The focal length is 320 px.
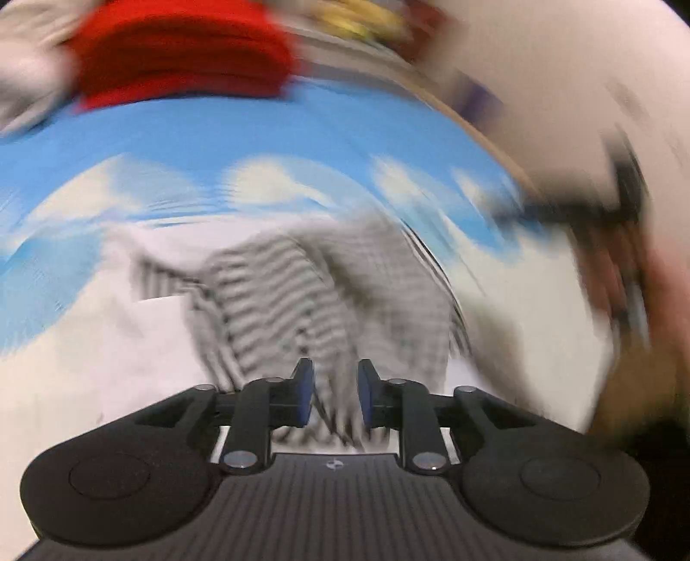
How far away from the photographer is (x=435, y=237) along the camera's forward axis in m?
0.54

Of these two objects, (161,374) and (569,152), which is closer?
(161,374)

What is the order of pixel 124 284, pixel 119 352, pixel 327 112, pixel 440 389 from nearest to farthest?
pixel 119 352
pixel 124 284
pixel 440 389
pixel 327 112

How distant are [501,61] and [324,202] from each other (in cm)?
146.9

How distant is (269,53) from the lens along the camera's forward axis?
0.55m

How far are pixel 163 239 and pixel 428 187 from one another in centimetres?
54.2

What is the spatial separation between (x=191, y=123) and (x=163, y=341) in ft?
1.47

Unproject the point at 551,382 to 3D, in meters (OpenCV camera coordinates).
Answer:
(0.350, 0.152, 0.425)

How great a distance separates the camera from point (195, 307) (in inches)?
11.44

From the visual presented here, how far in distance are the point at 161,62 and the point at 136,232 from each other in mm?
429

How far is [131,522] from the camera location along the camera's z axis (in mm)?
35

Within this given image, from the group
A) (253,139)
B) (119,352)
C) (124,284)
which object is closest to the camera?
(119,352)

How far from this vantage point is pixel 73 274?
252mm

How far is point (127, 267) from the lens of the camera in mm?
286

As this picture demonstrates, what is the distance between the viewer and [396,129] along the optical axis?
829mm

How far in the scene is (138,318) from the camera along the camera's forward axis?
0.856 feet

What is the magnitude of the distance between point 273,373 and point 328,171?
0.40m

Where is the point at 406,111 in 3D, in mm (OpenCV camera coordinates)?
(247, -641, 1015)

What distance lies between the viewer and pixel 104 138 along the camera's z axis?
391mm

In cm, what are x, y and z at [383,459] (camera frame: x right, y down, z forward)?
(1.0, 3.6, 6.1)

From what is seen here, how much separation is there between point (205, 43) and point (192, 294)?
53.1 cm

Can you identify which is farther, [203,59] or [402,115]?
[402,115]
